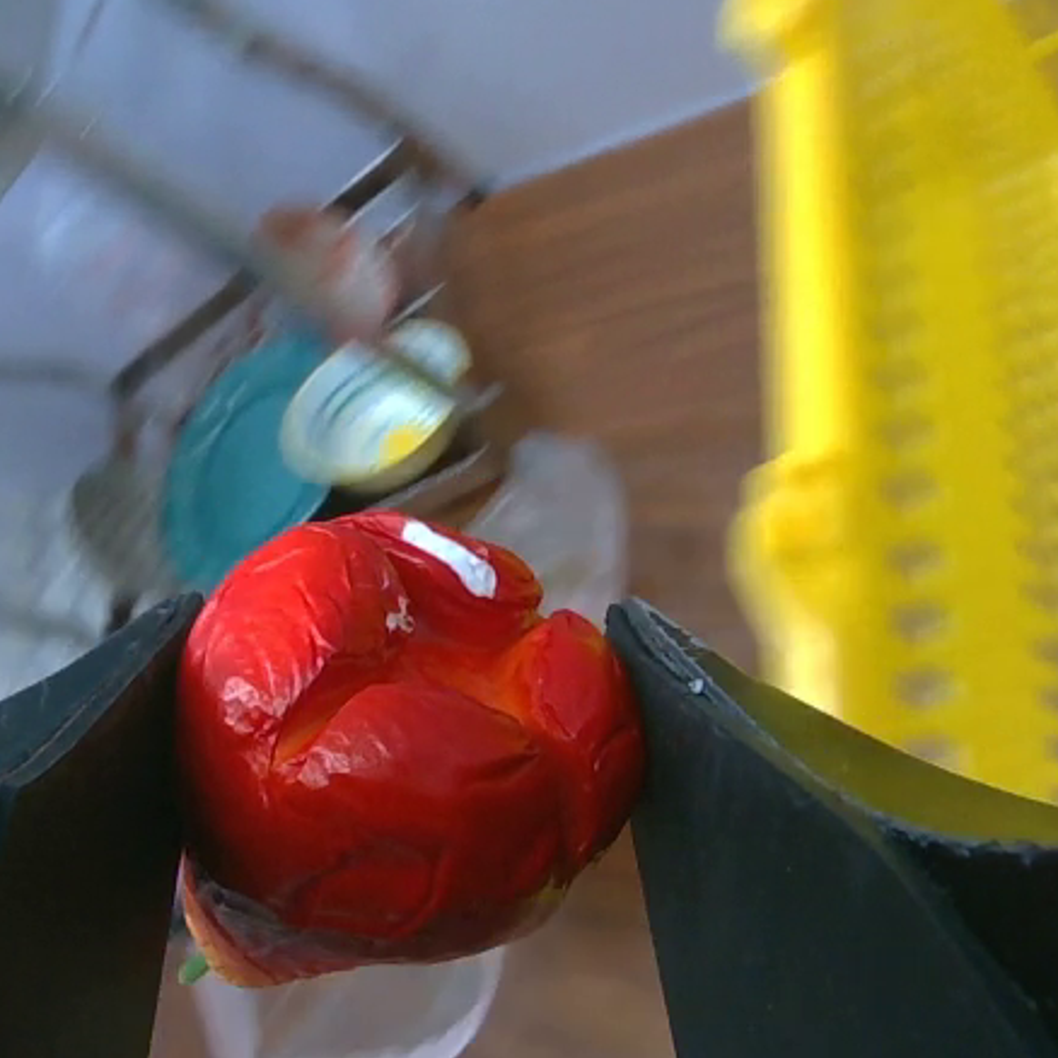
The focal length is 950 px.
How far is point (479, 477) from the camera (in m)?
0.593
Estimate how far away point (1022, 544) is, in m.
0.283
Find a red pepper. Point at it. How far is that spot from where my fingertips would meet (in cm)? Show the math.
Where the fingertips would meet: pixel (408, 612), depth ≈ 14.9 cm
Red pepper: pixel (411, 754), depth ≈ 9.8 cm
Forward = object depth − fingertip depth = 9.8 − 14.9 = -5.1 cm
Right of the fingertips ≈ 0.1 cm
Down from the fingertips ≈ 0.9 cm
Distance = √(forward² + right² + down²) = √((-5.1)² + 0.1² + 0.9²) = 5.2 cm
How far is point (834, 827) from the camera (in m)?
0.068
